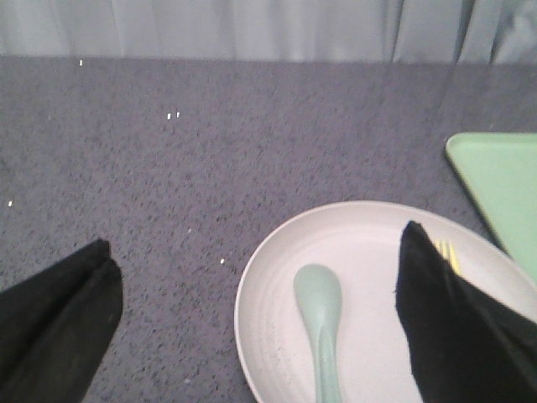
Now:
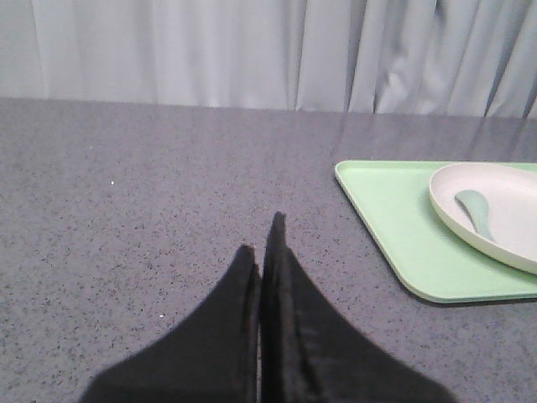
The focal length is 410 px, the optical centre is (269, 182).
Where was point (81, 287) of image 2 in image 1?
[164, 293]
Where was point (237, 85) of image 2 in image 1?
[325, 34]
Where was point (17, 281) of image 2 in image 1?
hidden
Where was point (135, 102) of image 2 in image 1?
[213, 59]
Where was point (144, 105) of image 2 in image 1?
[222, 61]
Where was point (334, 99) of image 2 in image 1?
[441, 47]
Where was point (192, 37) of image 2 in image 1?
out of view
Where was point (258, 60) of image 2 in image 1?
[351, 4]
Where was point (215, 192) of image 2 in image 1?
[302, 174]
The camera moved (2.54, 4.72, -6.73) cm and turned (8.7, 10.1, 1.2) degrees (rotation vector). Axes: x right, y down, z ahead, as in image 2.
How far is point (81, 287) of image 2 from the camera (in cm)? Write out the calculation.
Match in image 1: (164, 293)
Lens distortion: small
Corrected for the turn = (164, 293) rotated by (-8.7, -10.1, -1.2) degrees = (77, 377)
Parallax in y = 377 - 287 = 90 px
Pixels from centre = 377 - 182 = 195 px
Depth = (focal length · move down - pixels from centre · move ahead) / parallax = (410 · 4.72 - 195 · (-6.73)) / 90 = (1935.2 - (-1312.35)) / 90 = 3247.55 / 90 = 36.1 cm
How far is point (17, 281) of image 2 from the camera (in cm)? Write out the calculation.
Match in image 1: hidden, so can't triangulate
Depth by eye ≈ 35.5 cm
